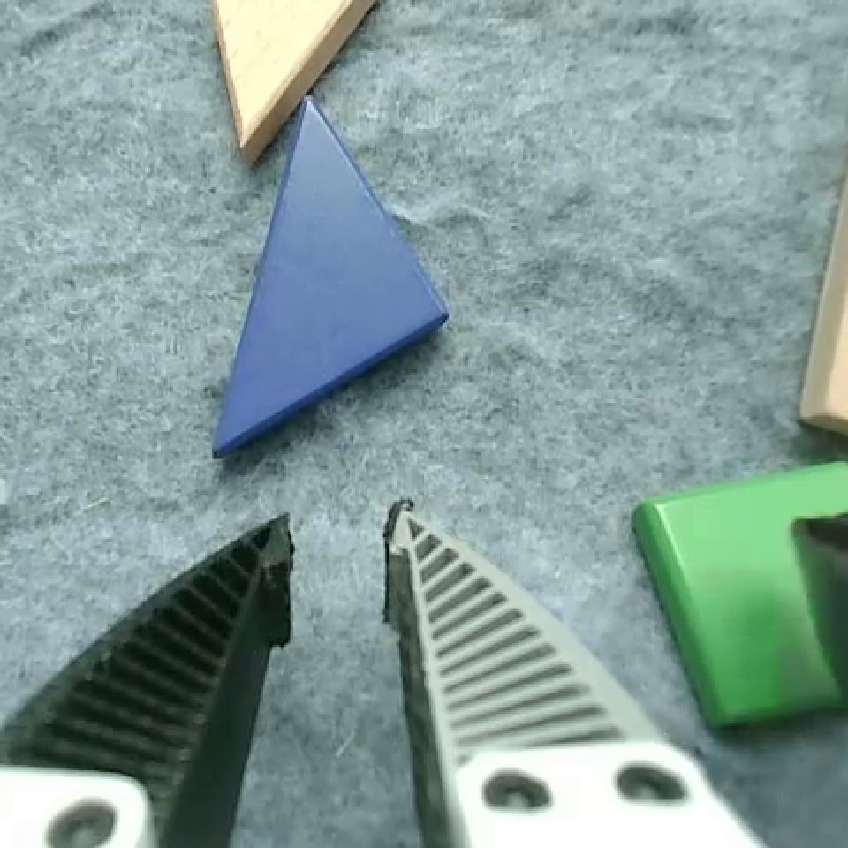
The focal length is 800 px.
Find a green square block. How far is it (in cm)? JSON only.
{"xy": [719, 548], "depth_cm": 12.6}
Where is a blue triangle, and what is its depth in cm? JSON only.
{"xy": [343, 299], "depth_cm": 13.7}
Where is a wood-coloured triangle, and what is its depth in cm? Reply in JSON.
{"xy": [276, 43], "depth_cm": 14.4}
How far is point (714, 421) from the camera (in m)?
0.139
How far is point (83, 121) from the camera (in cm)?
15.4
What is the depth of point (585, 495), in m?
0.138
